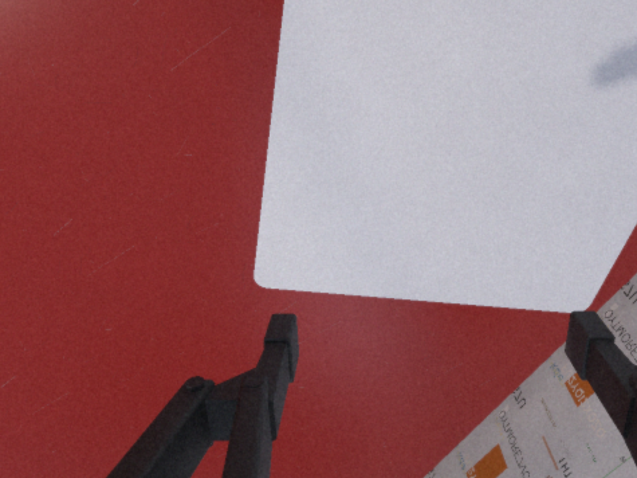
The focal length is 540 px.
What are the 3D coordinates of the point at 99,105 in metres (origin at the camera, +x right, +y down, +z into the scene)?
(-0.154, -0.095, 0.402)

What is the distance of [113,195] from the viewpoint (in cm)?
44.3

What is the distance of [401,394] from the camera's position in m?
0.599

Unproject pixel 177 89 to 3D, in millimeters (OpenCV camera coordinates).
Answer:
(-99, -106, 397)

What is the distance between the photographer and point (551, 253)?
49.6cm

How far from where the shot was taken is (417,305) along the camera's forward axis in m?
0.525

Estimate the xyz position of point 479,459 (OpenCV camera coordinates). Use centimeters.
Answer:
(29.4, 40.2, 95.8)

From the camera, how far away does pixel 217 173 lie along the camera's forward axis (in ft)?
1.431

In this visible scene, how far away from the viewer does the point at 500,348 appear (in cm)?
56.6

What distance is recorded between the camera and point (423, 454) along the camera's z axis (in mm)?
666

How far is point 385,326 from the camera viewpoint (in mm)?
539

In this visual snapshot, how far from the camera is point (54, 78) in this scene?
0.391 meters
